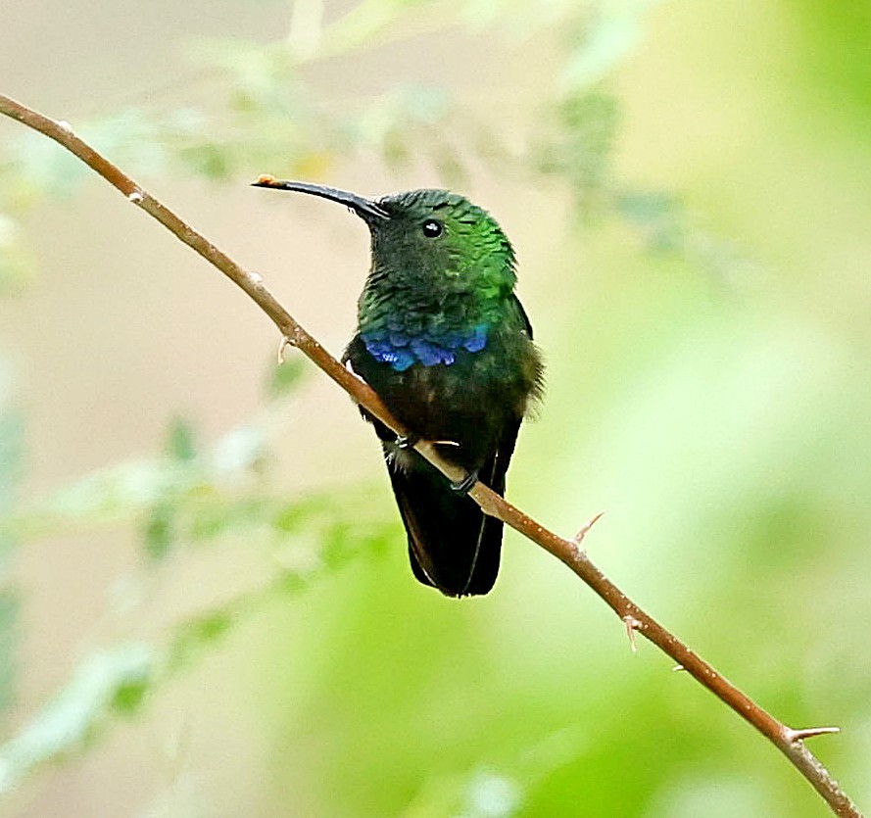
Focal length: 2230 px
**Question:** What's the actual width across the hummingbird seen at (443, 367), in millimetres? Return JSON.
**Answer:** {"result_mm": 36}

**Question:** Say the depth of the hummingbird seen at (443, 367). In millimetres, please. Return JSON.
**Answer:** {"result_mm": 436}

